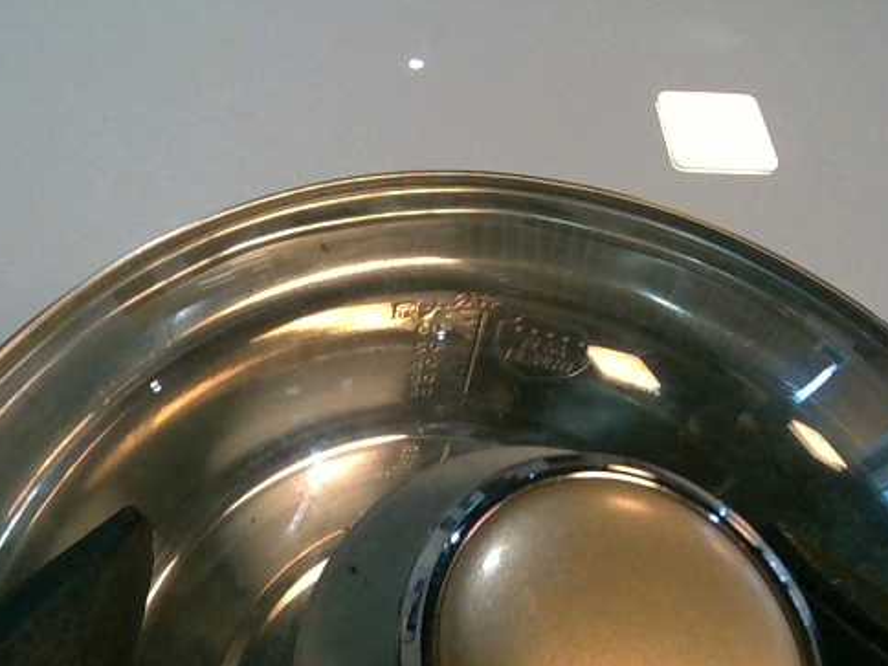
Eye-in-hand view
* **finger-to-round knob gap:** 33 mm.
